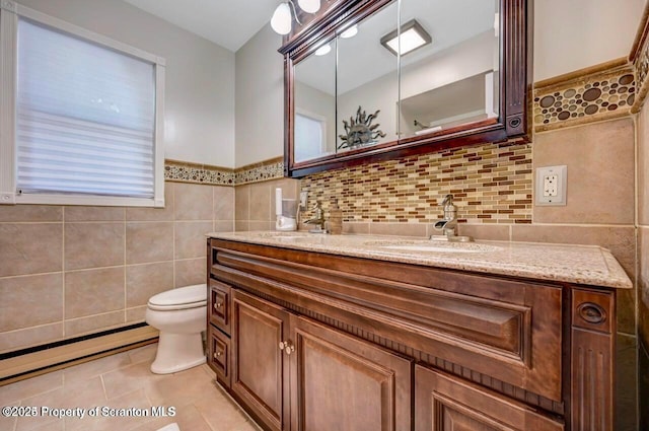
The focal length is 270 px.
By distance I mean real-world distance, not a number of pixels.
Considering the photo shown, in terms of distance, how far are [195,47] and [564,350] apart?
9.24 ft

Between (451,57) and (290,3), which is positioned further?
(290,3)

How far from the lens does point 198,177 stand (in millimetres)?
2279

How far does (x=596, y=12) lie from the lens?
82cm

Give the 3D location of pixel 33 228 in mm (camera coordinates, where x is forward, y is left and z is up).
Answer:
(1632, 1730, -79)

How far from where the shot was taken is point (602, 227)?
2.63ft

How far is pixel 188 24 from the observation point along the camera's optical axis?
2.13m

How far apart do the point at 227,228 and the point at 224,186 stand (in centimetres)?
38

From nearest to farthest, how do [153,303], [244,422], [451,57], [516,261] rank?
1. [516,261]
2. [451,57]
3. [244,422]
4. [153,303]

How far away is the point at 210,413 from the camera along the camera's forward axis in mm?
1314

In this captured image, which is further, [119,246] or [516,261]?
[119,246]

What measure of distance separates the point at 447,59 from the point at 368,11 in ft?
1.62

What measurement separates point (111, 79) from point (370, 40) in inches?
70.4

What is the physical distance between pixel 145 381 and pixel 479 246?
1.86m

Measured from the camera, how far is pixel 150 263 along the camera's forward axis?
80.4 inches

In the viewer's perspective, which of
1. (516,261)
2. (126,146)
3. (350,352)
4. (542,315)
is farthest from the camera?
(126,146)

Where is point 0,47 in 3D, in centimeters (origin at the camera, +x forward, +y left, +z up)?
(153, 181, 94)

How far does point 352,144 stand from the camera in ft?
4.71

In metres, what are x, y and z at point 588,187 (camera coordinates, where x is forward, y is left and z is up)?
(0.83, -0.80, 0.09)

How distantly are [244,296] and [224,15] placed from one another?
2.05 meters

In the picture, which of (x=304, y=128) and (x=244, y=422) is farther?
(x=304, y=128)

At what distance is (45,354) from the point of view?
165 centimetres

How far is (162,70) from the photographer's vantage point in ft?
6.81
